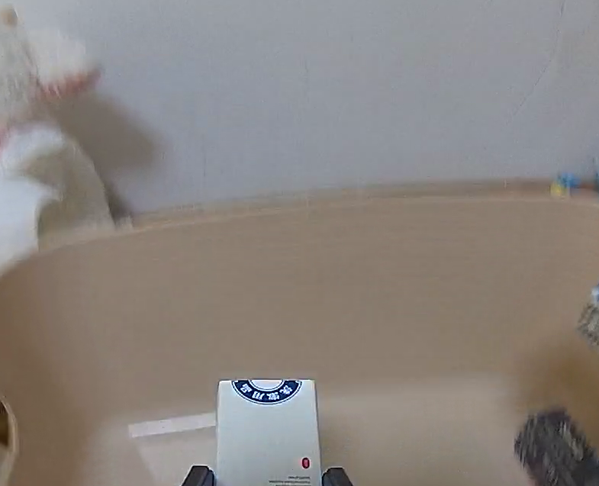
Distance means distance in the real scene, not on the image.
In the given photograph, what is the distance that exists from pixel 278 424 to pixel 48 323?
0.137 metres

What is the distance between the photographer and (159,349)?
0.263m

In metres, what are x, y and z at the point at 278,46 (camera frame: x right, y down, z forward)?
(-0.015, -0.164, 0.454)

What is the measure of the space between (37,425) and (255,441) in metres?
0.135

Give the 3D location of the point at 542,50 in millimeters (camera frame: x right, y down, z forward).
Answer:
(225, -187, 477)

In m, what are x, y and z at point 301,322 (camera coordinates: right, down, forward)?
(0.001, 0.037, 0.267)

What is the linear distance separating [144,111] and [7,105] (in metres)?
0.139

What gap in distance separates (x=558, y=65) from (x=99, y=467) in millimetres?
504

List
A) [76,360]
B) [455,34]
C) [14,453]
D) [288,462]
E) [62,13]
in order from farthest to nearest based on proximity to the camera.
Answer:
[455,34] > [62,13] > [76,360] > [14,453] > [288,462]

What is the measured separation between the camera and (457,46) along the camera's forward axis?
0.469m

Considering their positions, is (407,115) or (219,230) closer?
(219,230)

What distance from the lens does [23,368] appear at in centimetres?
22.4

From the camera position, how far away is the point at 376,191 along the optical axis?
532 mm

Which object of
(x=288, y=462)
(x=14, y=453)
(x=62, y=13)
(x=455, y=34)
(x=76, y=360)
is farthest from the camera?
(x=455, y=34)

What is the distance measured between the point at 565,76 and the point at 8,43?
473 millimetres

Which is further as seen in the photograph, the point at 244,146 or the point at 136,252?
the point at 244,146

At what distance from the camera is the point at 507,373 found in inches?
11.53

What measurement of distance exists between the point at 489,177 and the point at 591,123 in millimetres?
127

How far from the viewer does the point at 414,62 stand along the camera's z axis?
1.554 ft

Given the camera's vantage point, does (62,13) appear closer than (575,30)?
Yes

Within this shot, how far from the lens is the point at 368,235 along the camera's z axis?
25.1 centimetres

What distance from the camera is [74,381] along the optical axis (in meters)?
0.254

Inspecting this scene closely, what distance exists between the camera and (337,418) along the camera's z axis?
0.285 meters
